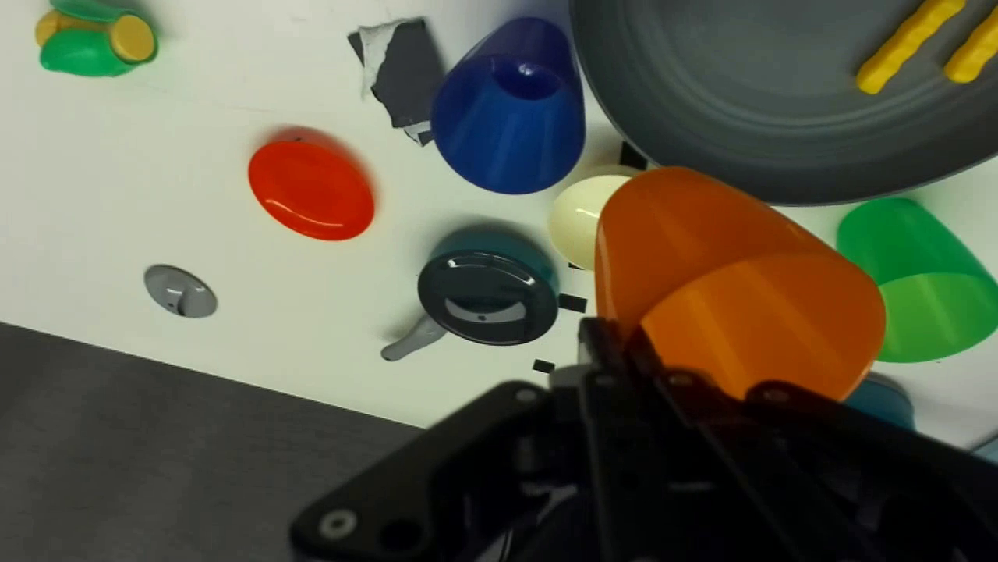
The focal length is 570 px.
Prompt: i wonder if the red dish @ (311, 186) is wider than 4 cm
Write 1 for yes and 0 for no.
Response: 1

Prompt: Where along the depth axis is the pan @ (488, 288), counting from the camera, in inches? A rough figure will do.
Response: I'd estimate 17 in.

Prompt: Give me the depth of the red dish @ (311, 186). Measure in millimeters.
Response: It's 423 mm away.

